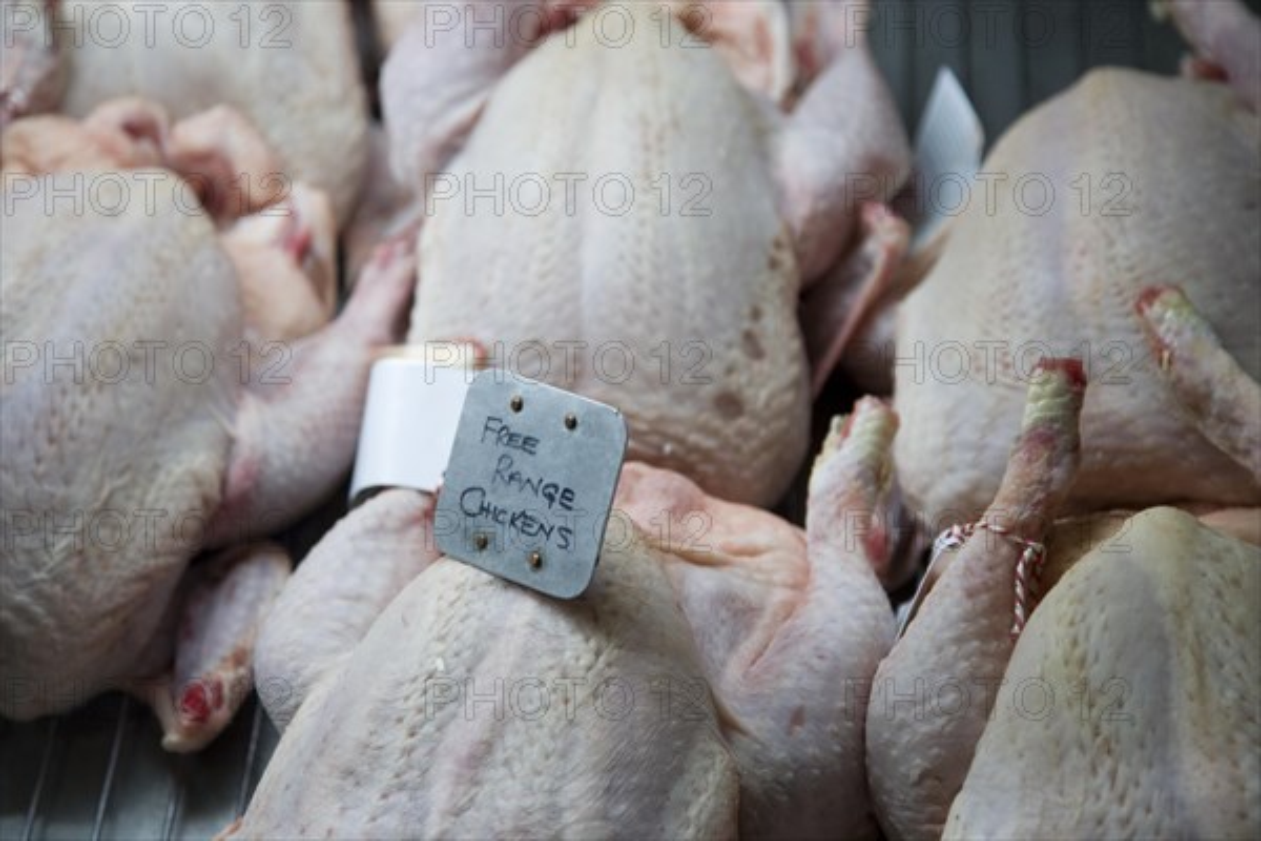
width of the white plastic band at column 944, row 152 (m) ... 0.030
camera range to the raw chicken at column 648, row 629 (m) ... 0.852
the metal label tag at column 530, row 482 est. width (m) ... 0.065
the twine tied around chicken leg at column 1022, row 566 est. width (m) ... 0.037
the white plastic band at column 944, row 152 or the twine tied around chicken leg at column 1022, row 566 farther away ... white plastic band
